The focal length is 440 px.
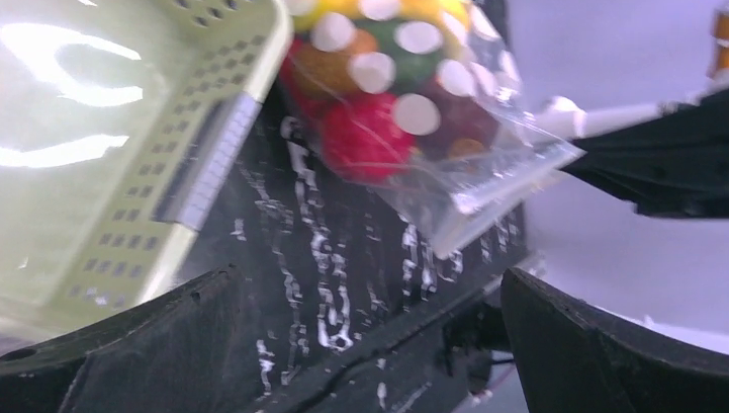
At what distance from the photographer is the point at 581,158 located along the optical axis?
278mm

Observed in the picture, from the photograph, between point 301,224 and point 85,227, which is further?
point 301,224

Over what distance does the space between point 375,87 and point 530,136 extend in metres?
0.105

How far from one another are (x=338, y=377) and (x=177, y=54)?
301 mm

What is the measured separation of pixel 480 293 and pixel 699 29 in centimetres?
51.3

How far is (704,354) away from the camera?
0.233 feet

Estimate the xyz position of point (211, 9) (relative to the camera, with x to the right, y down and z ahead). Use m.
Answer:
(-0.093, -0.120, 0.272)

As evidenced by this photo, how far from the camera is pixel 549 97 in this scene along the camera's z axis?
2.594 feet

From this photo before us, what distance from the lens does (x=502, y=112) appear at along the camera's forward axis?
286mm

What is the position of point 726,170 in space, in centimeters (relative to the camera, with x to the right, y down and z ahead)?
(18.5, -1.8, 21.5)

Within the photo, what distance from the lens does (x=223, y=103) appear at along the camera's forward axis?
24.2cm

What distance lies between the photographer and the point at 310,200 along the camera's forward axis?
382 millimetres

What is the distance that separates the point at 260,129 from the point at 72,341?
278 millimetres

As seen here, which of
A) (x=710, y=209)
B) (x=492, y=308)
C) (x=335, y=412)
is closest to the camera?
(x=710, y=209)

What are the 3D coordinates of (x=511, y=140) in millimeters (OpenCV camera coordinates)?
(94, -42, 279)

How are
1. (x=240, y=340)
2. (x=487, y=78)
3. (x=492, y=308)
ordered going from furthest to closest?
1. (x=492, y=308)
2. (x=240, y=340)
3. (x=487, y=78)

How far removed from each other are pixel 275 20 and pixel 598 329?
0.237 metres

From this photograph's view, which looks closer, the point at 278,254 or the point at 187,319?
the point at 187,319

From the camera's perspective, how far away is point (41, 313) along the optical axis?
21.7 cm

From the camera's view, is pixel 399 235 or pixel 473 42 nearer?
pixel 473 42

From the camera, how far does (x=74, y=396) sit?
0.219 ft

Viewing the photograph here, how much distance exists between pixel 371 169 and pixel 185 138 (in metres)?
0.130

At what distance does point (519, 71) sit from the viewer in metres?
0.817
